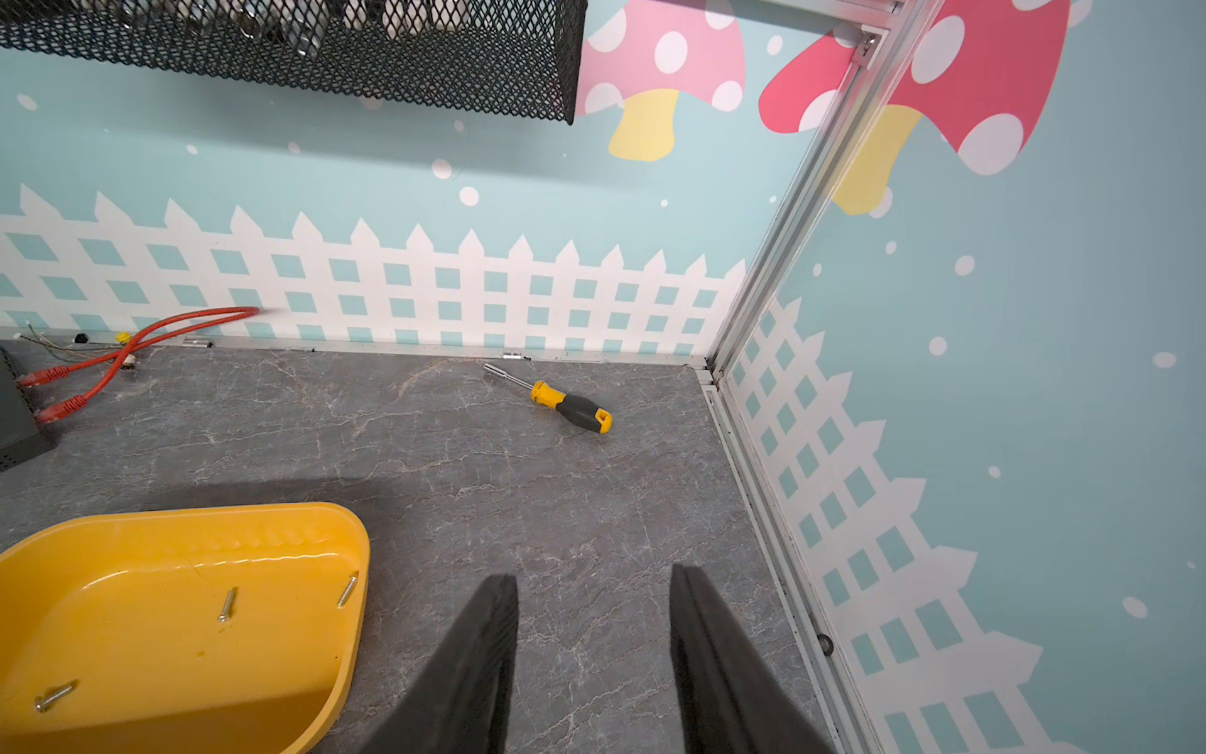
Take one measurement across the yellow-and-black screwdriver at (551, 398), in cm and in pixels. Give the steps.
Real size ≈ 18.8 cm
Opposite edges: (486, 371), (612, 424)
Apparent size = √((612 − 486)² + (424 − 371)²) = 137 px
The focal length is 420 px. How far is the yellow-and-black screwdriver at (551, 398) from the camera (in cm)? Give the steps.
Distance from the camera = focal length × real size / apparent size = 420 × 18.8 / 137 = 57.6 cm
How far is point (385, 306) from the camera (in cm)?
57.5
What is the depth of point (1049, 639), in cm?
29.4
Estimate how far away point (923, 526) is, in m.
0.385
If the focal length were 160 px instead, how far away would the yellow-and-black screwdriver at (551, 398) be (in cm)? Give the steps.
Distance from the camera = focal length × real size / apparent size = 160 × 18.8 / 137 = 22.0 cm
